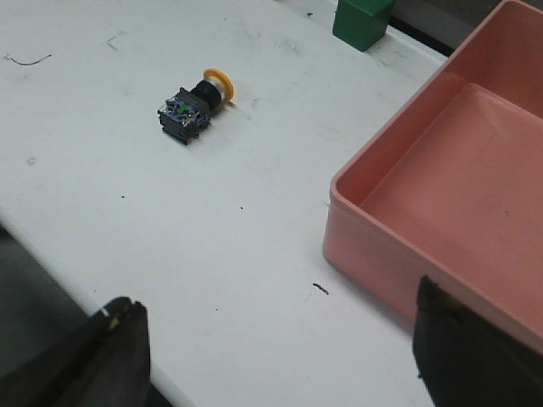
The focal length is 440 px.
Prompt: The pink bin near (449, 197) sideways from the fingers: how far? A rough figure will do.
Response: right by 16 centimeters

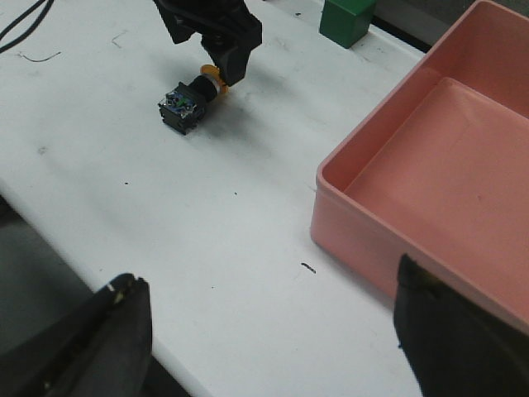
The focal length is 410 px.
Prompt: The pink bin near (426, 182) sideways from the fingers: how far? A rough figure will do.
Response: right by 16 centimeters

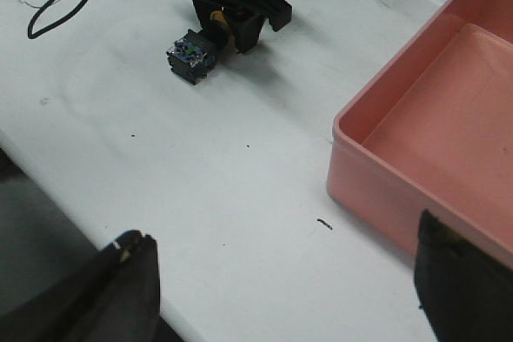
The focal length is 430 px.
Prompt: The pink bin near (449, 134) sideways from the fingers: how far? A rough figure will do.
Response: right by 16 centimeters

